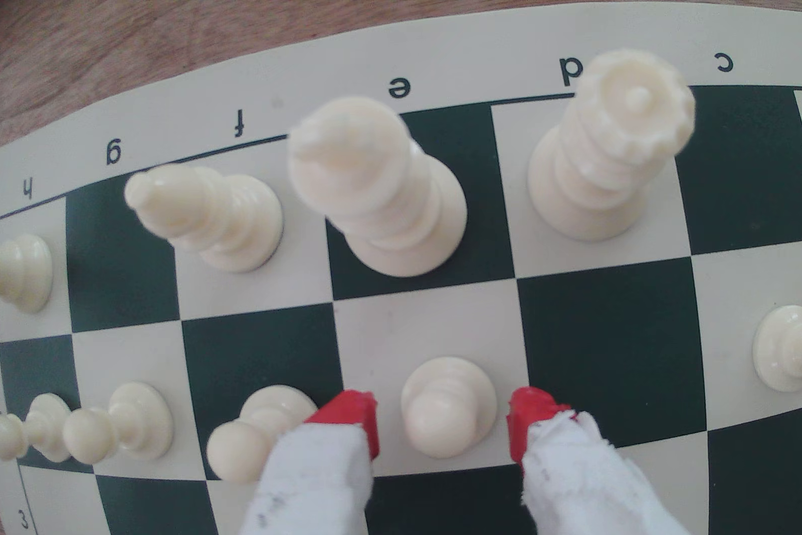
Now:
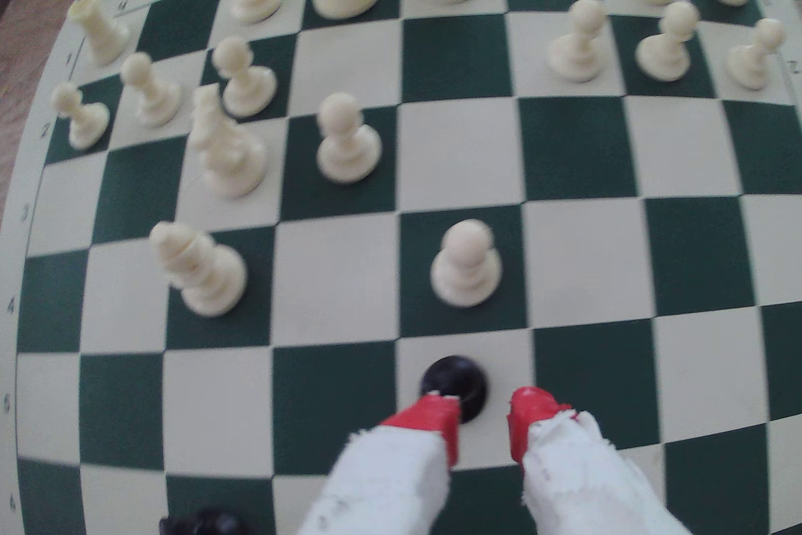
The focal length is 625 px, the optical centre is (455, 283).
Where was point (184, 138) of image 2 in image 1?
[203, 480]
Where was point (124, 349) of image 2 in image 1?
out of view
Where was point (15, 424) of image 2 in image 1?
out of view
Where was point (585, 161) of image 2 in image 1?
[792, 506]
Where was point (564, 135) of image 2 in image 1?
[776, 475]
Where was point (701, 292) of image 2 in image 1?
out of view
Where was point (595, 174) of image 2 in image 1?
[798, 520]
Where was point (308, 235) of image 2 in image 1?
out of view
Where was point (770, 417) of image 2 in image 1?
out of view
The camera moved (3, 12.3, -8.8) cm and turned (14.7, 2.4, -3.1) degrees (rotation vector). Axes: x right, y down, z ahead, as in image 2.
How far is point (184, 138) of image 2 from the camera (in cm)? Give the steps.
Same point in image 1: (203, 480)
Lens distortion: too large to triangulate
Depth ≈ 19.5 cm
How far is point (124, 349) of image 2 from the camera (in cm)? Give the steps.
Same point in image 1: out of view, so can't triangulate
Depth ≈ 17.4 cm
